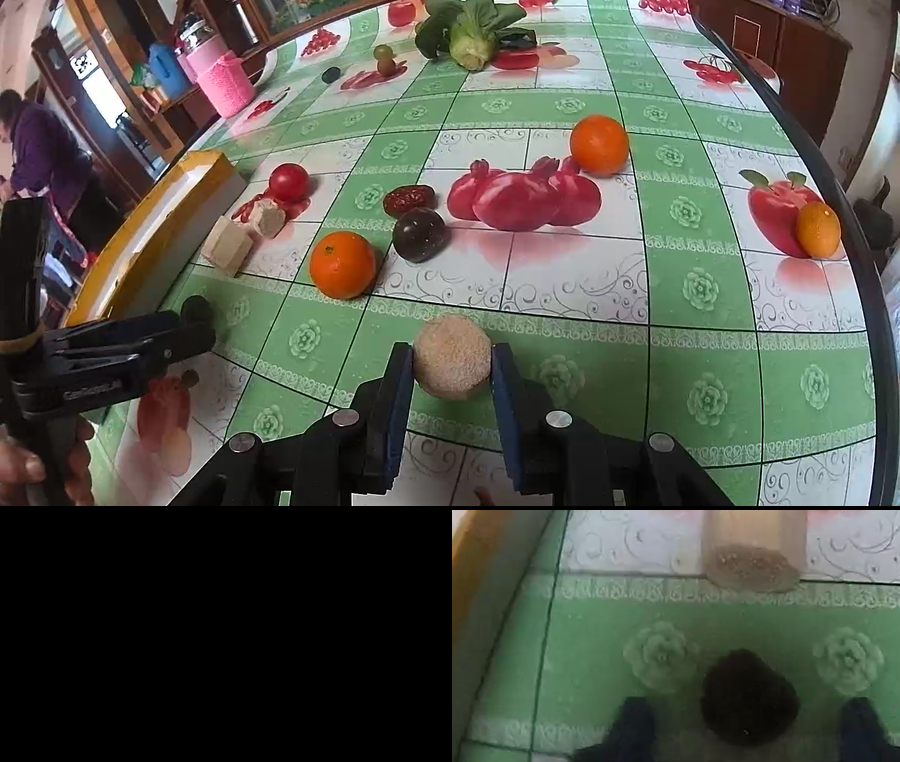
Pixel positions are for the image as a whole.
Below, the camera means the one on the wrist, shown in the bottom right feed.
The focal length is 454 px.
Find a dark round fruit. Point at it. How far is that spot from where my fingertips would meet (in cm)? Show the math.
Where the fingertips would meet: pixel (742, 709), depth ≈ 13.1 cm
Dark round fruit: pixel (750, 697), depth ≈ 11.3 cm
Ahead = object depth - fingertip depth = 11.3 - 13.1 = -1.8 cm
Right of the fingertips ≈ 0.2 cm
Down from the fingertips ≈ -0.8 cm
Distance = √(ahead² + right² + down²) = √((-1.8)² + 0.2² + (-0.8)²) = 2.0 cm
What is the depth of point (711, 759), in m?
0.120
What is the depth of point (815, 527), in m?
0.160
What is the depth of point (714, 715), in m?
0.115
